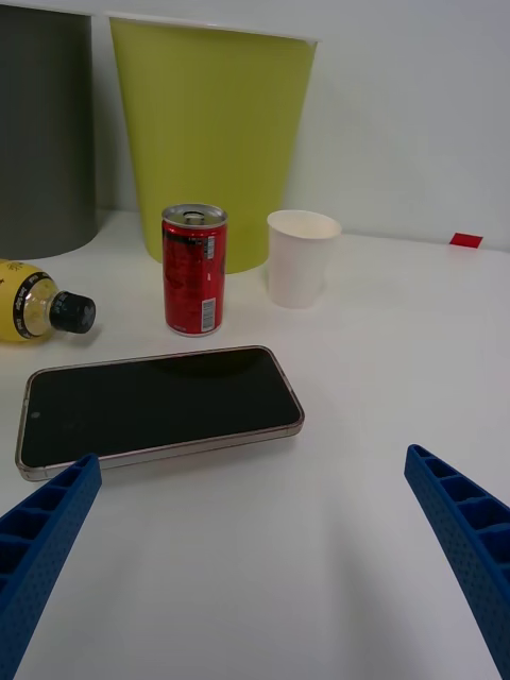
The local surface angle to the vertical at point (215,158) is 7°.
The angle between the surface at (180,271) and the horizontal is 89°.
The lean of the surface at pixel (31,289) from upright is 43°.
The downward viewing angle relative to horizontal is 36°.
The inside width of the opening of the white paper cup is 0.06 m.
